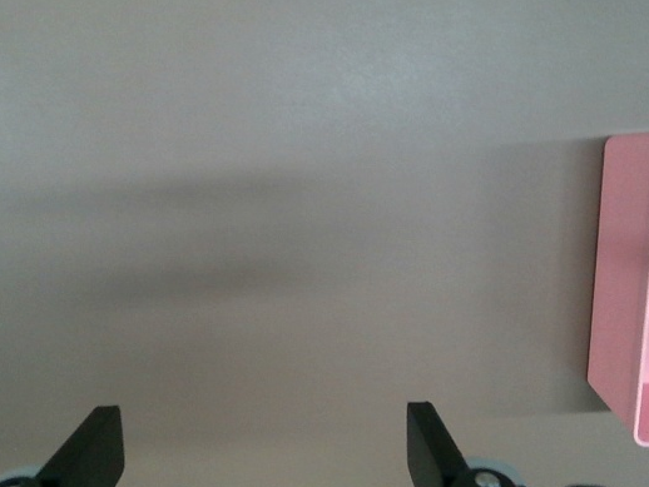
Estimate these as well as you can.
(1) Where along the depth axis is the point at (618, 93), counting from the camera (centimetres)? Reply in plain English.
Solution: The point at (618, 93) appears at a camera distance of 53 centimetres.
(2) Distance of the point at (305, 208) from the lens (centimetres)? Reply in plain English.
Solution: The point at (305, 208) sits 55 centimetres from the camera.
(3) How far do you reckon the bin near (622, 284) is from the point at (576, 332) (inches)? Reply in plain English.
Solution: The 3D distance between the bin near (622, 284) and the point at (576, 332) comes to 4 inches.
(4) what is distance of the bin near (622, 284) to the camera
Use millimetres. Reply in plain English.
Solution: In this image, the depth of the bin near (622, 284) is roughly 524 millimetres.
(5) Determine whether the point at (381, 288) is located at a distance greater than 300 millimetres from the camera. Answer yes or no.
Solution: Yes.
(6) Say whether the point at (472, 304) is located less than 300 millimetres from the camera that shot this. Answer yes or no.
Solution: No.
